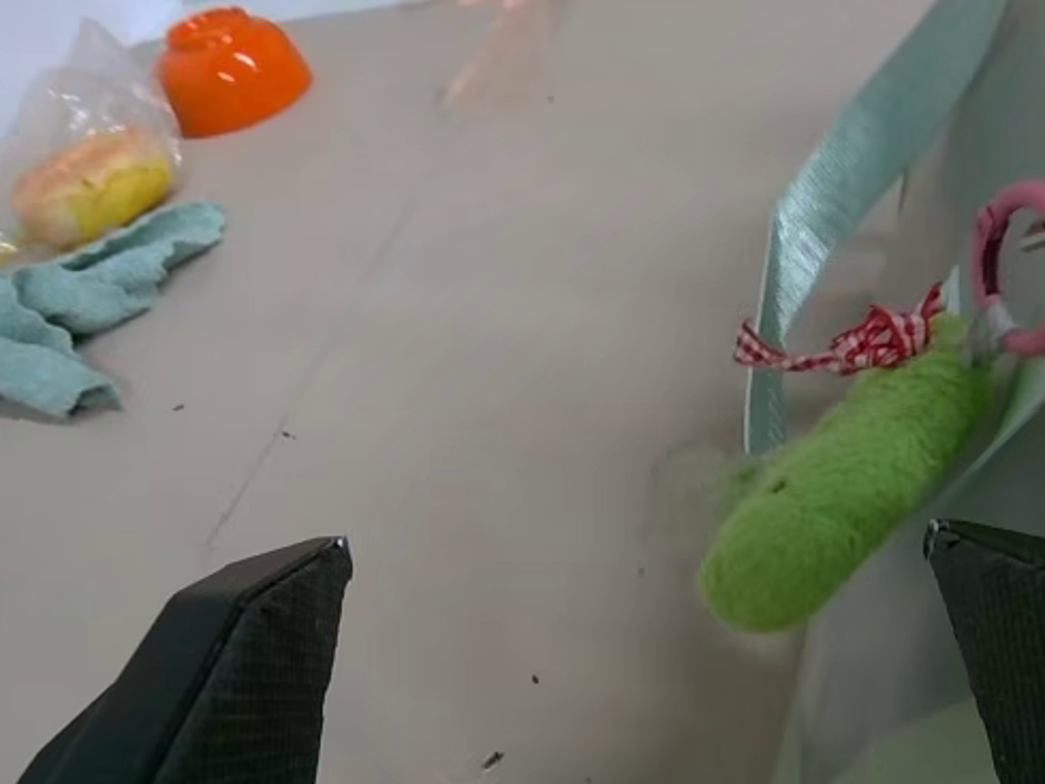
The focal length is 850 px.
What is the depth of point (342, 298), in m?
0.388
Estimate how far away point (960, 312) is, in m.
0.117
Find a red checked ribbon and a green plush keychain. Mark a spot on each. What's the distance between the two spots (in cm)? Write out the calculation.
Red checked ribbon: at (887, 340), depth ≈ 12.3 cm
Green plush keychain: at (830, 496), depth ≈ 11.1 cm
Offset in the image plane ≈ 2.6 cm
Depth offset = 12.3 − 11.1 = 1.2 cm
Total distance = √(offset in the image plane² + depth offset²) = √(2.6² + 1.2²) = 2.9 cm
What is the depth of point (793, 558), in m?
0.109
